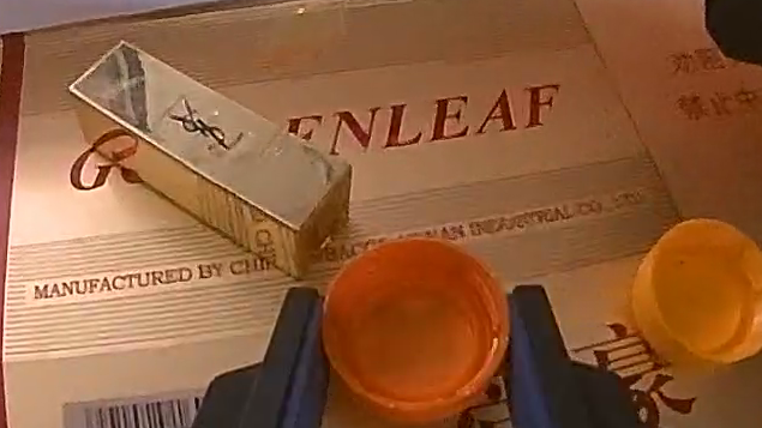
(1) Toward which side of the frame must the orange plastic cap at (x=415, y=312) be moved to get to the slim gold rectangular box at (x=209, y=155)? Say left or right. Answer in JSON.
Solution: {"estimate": "left"}
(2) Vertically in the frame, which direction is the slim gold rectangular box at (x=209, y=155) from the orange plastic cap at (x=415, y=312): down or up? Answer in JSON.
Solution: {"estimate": "up"}
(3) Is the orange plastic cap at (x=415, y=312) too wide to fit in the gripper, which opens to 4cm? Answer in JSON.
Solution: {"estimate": false}
